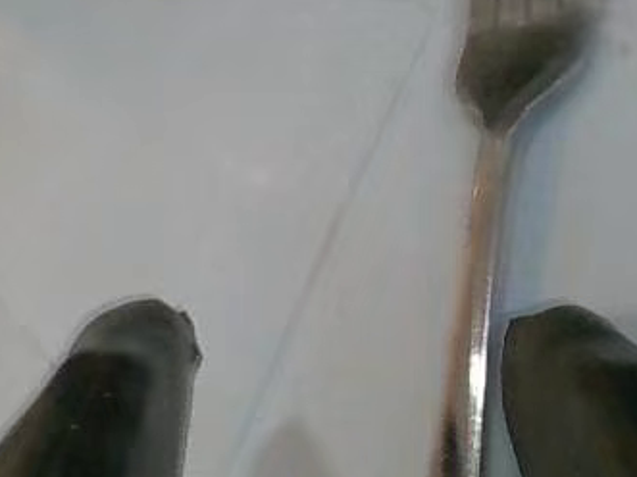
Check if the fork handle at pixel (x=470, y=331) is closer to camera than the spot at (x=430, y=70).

yes

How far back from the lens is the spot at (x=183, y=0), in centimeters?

20.2 centimeters

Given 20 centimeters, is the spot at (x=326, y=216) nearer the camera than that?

yes

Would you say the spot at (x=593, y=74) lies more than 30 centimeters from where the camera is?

no

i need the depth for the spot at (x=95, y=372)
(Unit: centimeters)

7.6 centimeters

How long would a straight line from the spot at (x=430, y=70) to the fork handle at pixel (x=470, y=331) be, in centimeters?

5.3 centimeters

